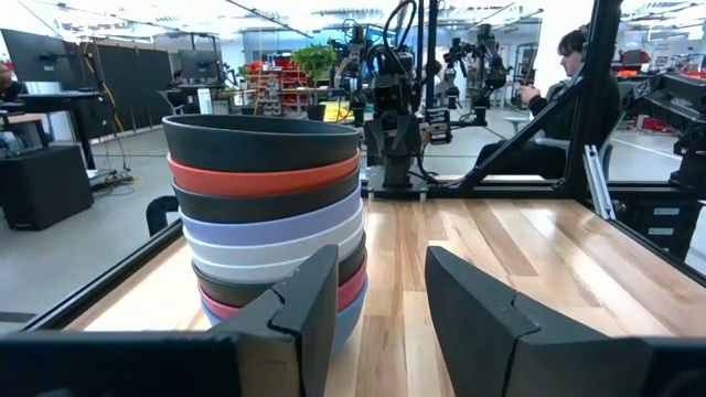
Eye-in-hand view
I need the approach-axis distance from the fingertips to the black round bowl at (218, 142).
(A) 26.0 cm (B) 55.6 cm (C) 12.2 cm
C
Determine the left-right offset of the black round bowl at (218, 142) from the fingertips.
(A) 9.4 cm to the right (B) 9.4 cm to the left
B
